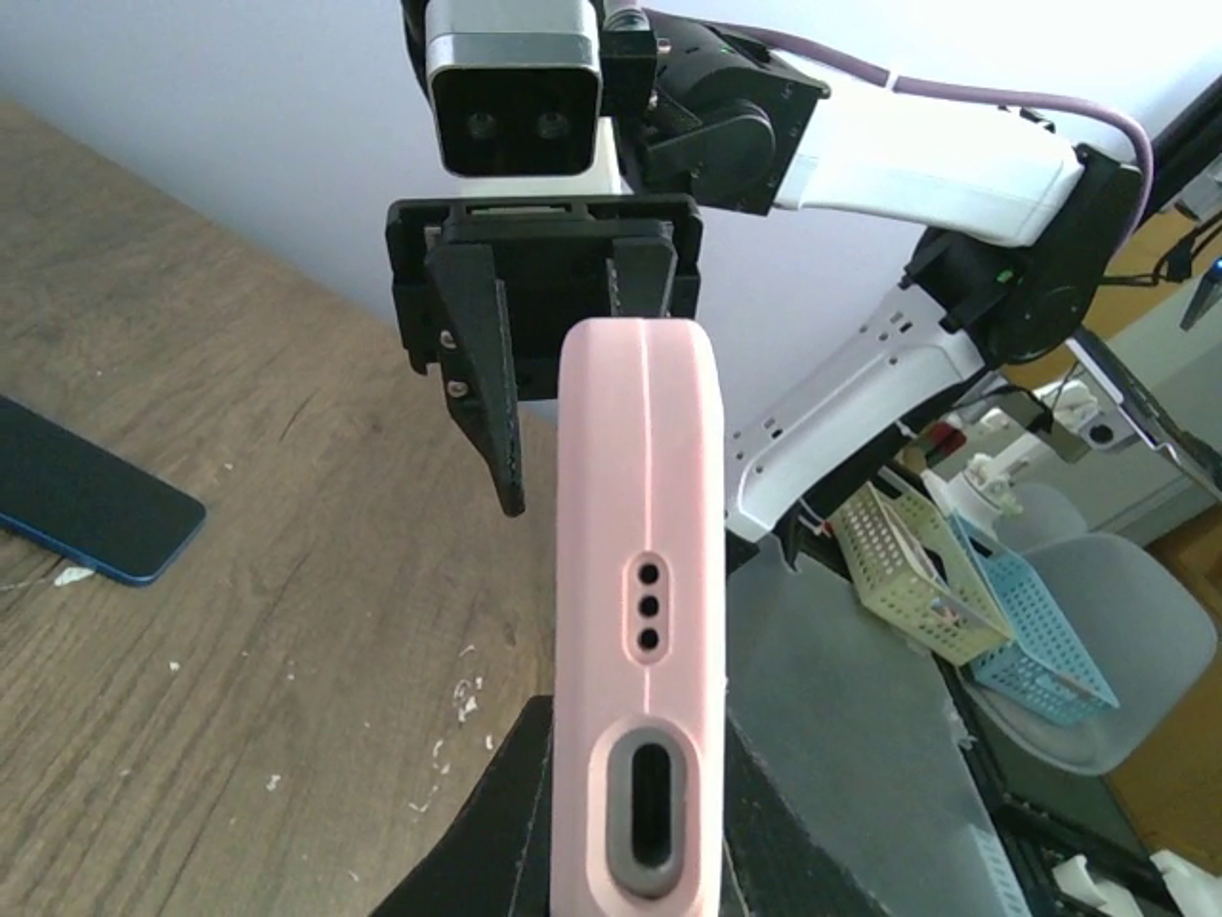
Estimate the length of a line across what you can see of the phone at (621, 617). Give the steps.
Real size ≈ 1.3 cm
Opposite edges: (558, 616), (724, 619)
Size in pixels = √((724 - 558)² + (619 - 616)²) = 166 px
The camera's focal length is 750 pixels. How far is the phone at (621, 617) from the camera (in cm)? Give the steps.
Distance from the camera = focal length · real size / size in pixels = 750 · 1.3 / 166 = 5.9 cm
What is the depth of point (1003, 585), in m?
1.242
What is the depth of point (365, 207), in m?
0.736
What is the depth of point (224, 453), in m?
0.497
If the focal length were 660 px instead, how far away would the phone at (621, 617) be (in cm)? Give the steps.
Distance from the camera = focal length · real size / size in pixels = 660 · 1.3 / 166 = 5.2 cm
